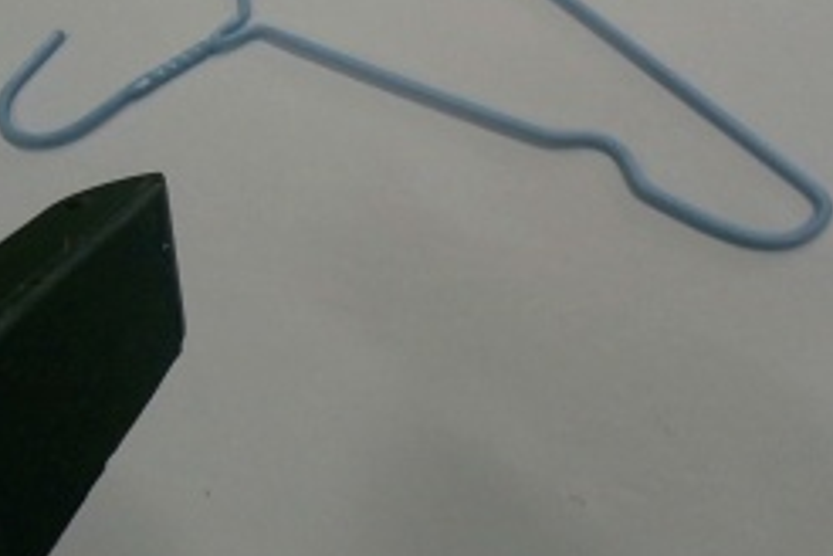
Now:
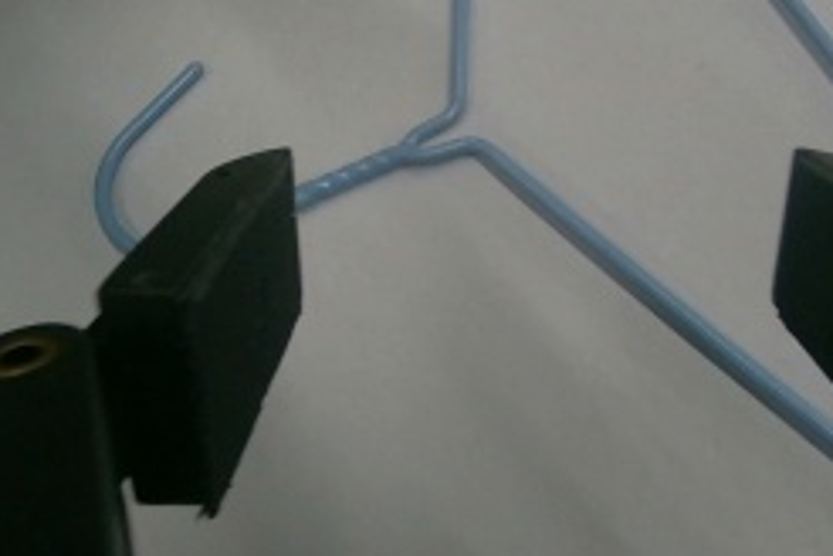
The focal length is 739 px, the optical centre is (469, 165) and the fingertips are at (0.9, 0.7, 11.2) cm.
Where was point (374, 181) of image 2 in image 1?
[194, 66]
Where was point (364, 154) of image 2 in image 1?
[184, 48]
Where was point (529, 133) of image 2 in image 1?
[296, 16]
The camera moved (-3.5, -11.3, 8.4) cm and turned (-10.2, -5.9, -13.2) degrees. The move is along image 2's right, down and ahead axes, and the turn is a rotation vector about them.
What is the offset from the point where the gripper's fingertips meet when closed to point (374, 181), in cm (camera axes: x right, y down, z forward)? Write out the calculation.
Match in image 1: (194, 66)
Lens distortion: small
Without the rotation = (194, 66) rotated by (10.2, 5.9, 13.2) degrees = (312, -120)
Parallax in y = -120 - 181 = -301 px
Pixels from centre = -120 - 165 = -285 px
Depth = (focal length * move down - pixels from centre * move ahead) / parallax = (739 * (-11.3) - (-285) * 8.4) / (-301) = (-8350.7 - (-2394)) / (-301) = -5956.7 / (-301) = 19.8 cm
Right of the camera = (x - centre x) * depth / focal length = (374 - 469) * 19.8 / 739 = -2.5 cm
Down from the camera = (y - centre y) * depth / focal length = (181 - 165) * 19.8 / 739 = 0.4 cm
From the fingertips = (right, down, depth) - fingertips = (-2.5, 0.4, 19.8) - (0.9, 0.7, 11.2) = (-3.4, -0.3, 8.6) cm
Between the fingers? no
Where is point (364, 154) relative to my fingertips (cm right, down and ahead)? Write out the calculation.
Match in image 1: (184, 48)
Lens distortion: small
Without the rotation = (184, 48) rotated by (10.2, 5.9, 13.2) degrees = (305, -141)
Parallax in y = -141 - 154 = -295 px
Pixels from centre = -141 - 165 = -306 px
Depth = (focal length * move down - pixels from centre * move ahead) / parallax = (739 * (-11.3) - (-306) * 8.4) / (-295) = (-8350.7 - (-2570.4)) / (-295) = -5780.3 / (-295) = 19.6 cm
Right of the camera = (x - centre x) * depth / focal length = (364 - 469) * 19.6 / 739 = -2.8 cm
Down from the camera = (y - centre y) * depth / focal length = (154 - 165) * 19.6 / 739 = -0.3 cm
From the fingertips = (right, down, depth) - fingertips = (-2.8, -0.3, 19.6) - (0.9, 0.7, 11.2) = (-3.7, -1.0, 8.4) cm
Between the fingers? no
